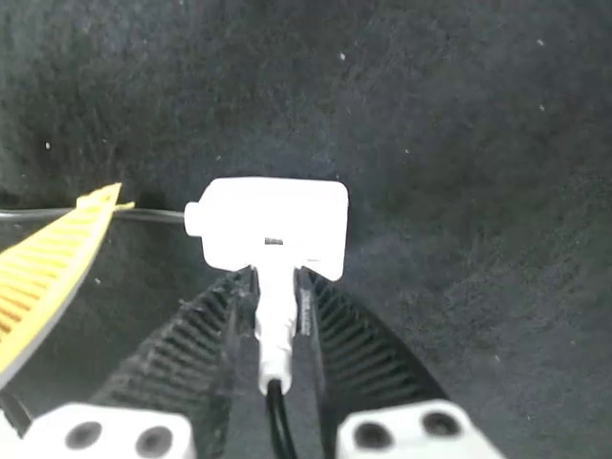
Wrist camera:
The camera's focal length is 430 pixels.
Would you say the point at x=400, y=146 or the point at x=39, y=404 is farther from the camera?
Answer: the point at x=39, y=404
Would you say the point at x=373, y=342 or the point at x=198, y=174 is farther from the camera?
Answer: the point at x=198, y=174
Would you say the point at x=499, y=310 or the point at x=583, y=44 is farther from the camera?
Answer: the point at x=499, y=310
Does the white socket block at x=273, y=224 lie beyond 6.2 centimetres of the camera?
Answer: yes
